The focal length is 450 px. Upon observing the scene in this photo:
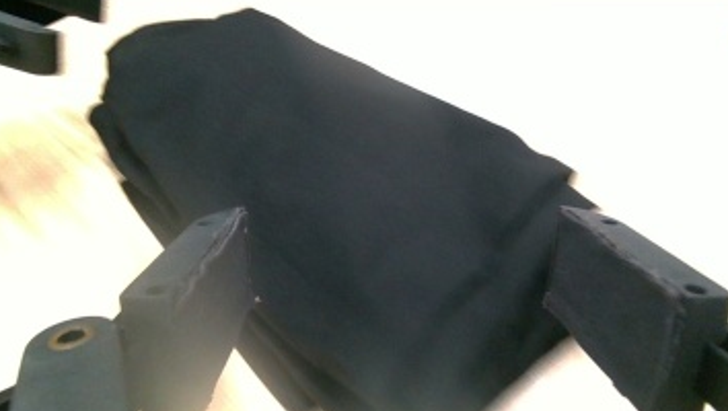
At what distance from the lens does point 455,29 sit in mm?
336

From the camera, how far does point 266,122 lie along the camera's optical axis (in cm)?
25.2

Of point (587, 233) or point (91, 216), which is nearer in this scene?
point (587, 233)

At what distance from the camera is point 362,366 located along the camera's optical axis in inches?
6.56

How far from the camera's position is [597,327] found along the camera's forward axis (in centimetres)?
8.3

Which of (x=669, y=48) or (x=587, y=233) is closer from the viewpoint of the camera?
(x=587, y=233)

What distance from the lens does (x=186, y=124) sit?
25.8 cm

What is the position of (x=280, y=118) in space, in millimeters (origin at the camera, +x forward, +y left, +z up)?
(253, 47, 50)

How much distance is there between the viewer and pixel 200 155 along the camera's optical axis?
0.245 meters

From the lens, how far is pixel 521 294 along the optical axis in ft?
0.590

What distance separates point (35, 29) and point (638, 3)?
37.6 cm

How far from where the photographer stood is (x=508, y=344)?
17.1 cm

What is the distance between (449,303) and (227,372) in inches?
3.80

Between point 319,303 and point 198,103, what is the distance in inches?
5.91

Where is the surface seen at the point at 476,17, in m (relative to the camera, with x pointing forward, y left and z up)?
(0.344, -0.086, 0.145)

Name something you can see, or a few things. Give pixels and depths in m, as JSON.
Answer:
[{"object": "cloth", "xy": [358, 198], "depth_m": 0.216}]

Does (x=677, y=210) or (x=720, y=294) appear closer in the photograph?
(x=720, y=294)

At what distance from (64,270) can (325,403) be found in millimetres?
167
